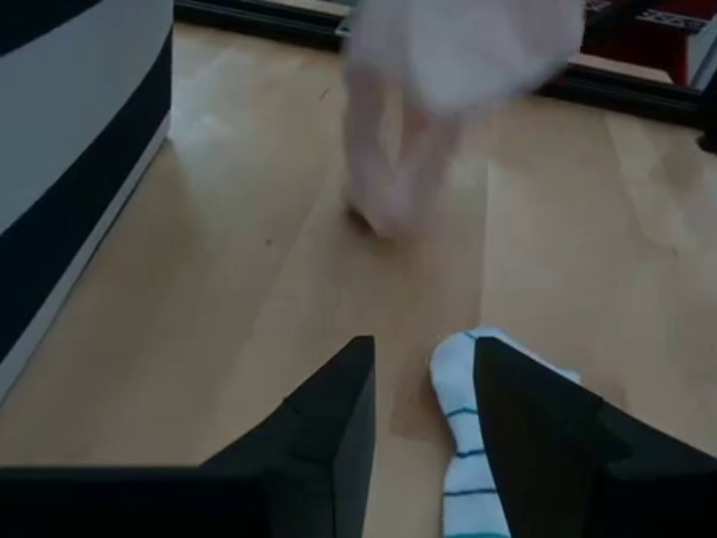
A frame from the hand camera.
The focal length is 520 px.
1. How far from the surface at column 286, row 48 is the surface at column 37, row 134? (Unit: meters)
I get 0.430m.
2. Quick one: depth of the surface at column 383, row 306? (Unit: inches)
Around 12.3in.
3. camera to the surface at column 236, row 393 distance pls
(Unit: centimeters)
About 25.7cm.
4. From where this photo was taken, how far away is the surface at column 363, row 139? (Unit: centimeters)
29.8cm.
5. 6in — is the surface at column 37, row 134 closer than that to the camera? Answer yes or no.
no
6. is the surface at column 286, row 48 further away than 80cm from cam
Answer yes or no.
no
